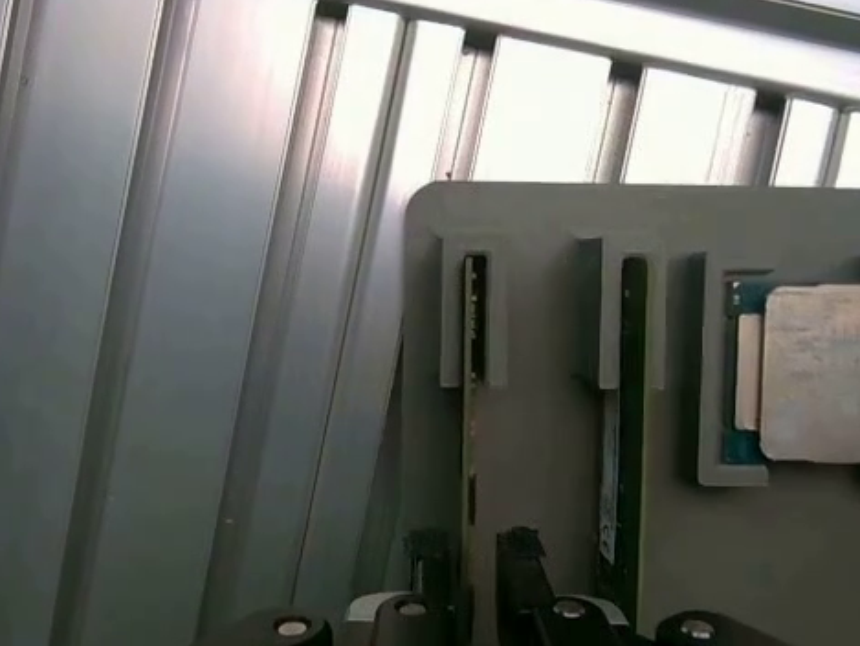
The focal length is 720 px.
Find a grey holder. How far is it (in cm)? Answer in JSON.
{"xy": [549, 454], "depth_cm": 18.7}
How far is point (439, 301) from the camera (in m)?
0.186
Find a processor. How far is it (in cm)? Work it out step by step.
Pixel: (842, 371)
Edge pixels: (832, 463), (836, 285)
Size in pixels = sqrt((836 - 832)^2 + (463 - 285)^2) = 178 px
Actual size ≈ 4.3 cm
Distance = focal length * actual size / size in pixels = 720 * 4.3 / 178 = 17.4 cm
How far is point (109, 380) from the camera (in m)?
0.194
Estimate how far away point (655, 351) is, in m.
0.163
